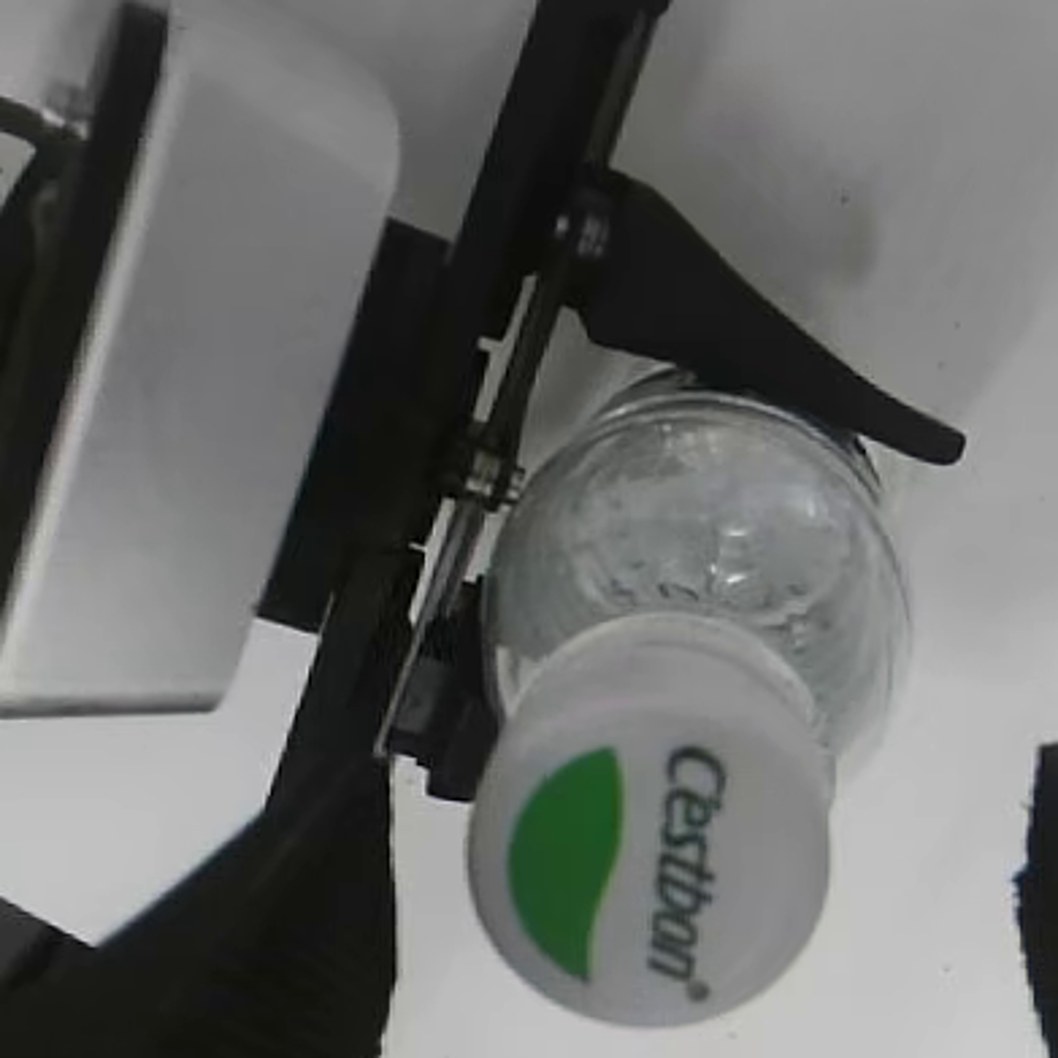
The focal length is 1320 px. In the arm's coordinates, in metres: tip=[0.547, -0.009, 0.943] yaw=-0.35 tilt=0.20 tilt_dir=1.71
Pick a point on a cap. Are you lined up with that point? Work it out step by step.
Cap: at (645, 848)
Going straight down, the gripper lands at: (714, 850)
Offset right in the picture ≈ -0.005 m
Offset up in the picture ≈ 0.005 m
Picture right, in the arm's axes = (cos(yaw), sin(yaw)) = (cos(-0.35), sin(-0.35)) = (0.939, -0.343)
Picture up, in the arm's axes = (-sin(yaw), cos(yaw)) = (0.343, 0.939)
Move = offset right · picture right + offset up · picture up = -0.005 · (0.939, -0.343) + 0.005 · (0.343, 0.939) = (-0.003, 0.006) m
New position = tip + move = (0.547, -0.009) + (-0.003, 0.006) = (0.544, -0.003) m
Distance to move = √((-0.003)² + 0.006²) = 0.007 m
Lined up (within 0.02 m)? 0.007 < 0.02, so yes
